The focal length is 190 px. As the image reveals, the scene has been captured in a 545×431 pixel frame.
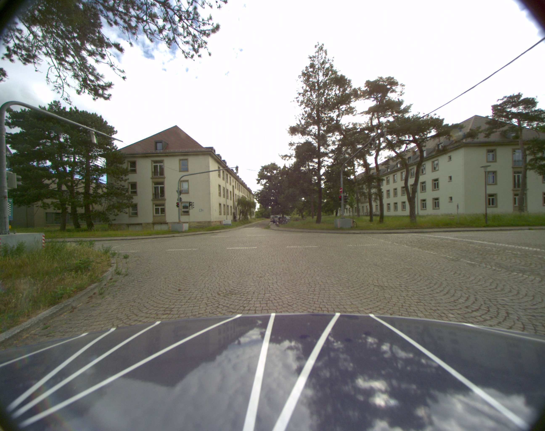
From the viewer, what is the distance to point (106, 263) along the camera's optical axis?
690 centimetres

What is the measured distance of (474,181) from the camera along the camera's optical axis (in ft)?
98.3

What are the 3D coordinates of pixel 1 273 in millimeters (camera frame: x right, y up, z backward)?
(-7540, -1557, -5310)

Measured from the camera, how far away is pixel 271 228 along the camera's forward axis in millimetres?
24802

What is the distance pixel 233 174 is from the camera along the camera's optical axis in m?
46.0

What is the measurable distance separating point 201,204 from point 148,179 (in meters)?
9.46

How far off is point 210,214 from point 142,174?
41.4 feet

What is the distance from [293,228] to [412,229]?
37.3 feet

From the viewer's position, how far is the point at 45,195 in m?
20.9

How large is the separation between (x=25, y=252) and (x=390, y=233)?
66.1 feet

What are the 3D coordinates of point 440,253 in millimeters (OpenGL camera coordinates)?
(6913, -1479, -7919)

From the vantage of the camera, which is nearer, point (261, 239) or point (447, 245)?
point (447, 245)

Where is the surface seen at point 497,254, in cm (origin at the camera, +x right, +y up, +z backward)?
(875, -144, -748)

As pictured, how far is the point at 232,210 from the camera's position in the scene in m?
45.3

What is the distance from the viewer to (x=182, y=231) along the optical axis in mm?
20850

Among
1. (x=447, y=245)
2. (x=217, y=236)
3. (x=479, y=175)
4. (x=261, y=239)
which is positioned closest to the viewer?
(x=447, y=245)

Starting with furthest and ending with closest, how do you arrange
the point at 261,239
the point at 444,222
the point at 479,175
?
the point at 479,175
the point at 444,222
the point at 261,239

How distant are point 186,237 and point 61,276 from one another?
1449 cm

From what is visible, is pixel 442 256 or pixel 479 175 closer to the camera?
pixel 442 256

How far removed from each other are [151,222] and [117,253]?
78.7 ft

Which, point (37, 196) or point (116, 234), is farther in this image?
point (37, 196)

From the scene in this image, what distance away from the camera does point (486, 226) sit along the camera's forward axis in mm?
16998

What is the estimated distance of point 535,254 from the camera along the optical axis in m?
7.36
